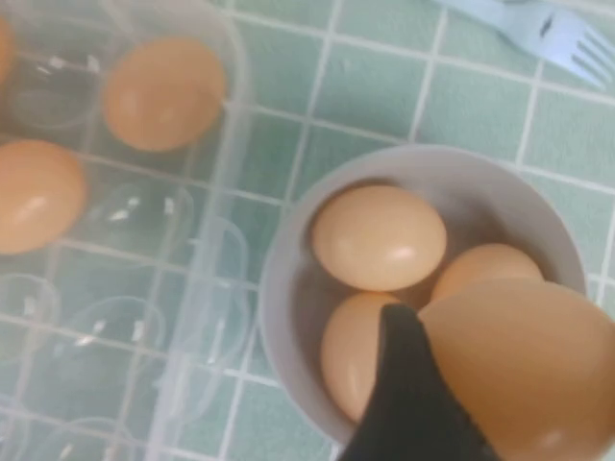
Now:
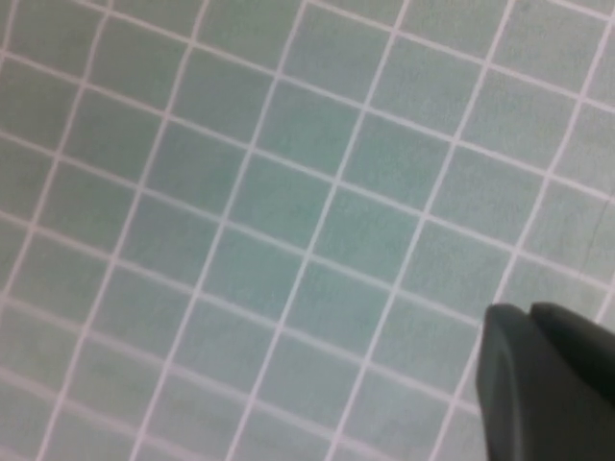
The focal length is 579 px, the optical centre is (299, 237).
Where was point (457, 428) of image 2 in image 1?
out of view
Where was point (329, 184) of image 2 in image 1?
out of view
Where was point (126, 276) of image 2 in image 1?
out of view
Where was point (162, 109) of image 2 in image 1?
out of view
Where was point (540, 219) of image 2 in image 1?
out of view
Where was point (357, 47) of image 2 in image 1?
out of view
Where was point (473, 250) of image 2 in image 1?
out of view
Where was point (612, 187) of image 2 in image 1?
out of view
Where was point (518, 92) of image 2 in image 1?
out of view
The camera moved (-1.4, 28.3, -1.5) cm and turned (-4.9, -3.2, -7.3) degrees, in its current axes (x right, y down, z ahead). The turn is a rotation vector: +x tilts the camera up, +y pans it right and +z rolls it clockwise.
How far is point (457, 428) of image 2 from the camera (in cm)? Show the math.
In image 1: out of view, so can't triangulate
Estimated depth ≈ 29.7 cm
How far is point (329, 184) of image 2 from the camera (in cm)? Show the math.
In image 1: out of view, so can't triangulate
Estimated depth ≈ 29.9 cm
